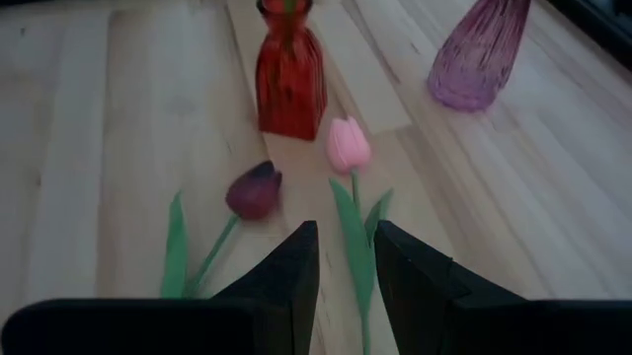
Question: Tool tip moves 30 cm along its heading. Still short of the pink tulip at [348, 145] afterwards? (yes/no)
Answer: No.

